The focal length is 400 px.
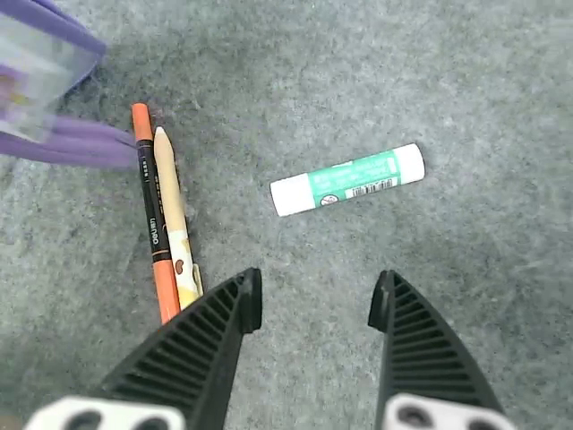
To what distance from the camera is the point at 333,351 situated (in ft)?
0.71

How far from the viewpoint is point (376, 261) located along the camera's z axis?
0.22 metres

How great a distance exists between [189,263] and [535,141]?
0.681 ft

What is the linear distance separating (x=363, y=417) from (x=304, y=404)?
31 mm

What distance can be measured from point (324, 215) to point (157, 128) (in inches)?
4.69

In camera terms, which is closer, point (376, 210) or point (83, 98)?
point (376, 210)

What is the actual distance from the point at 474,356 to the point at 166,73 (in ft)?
0.82

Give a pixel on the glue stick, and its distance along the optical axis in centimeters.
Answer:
(348, 179), 21.7 centimeters

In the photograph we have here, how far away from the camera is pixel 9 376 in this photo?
236 millimetres

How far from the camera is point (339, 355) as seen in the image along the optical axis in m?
0.22

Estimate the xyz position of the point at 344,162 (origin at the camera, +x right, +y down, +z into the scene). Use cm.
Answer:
(2.9, -3.1, 23.8)

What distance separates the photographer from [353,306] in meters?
0.22

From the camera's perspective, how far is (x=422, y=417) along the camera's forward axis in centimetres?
7.4

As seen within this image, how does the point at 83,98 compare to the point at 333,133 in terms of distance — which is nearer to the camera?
the point at 333,133

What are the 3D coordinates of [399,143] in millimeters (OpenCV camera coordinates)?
(61, -42, 238)

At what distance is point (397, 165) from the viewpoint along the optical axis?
8.57 inches

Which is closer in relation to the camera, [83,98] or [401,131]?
[401,131]

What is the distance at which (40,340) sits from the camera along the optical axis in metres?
0.24
